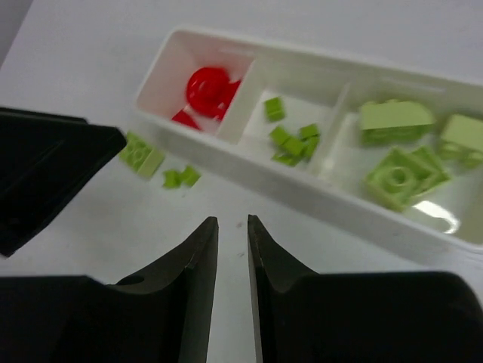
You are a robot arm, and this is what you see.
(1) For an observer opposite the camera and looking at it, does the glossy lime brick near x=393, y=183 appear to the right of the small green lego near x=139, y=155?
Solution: No.
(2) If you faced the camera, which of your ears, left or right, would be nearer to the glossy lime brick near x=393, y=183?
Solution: Left.
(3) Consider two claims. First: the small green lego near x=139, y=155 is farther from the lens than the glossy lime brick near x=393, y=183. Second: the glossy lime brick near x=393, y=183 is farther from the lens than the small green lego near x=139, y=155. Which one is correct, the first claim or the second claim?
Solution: The first claim.
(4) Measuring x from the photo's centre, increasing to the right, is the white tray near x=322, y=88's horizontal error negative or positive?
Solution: Positive.
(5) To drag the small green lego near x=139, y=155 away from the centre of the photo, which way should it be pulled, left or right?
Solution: Left.
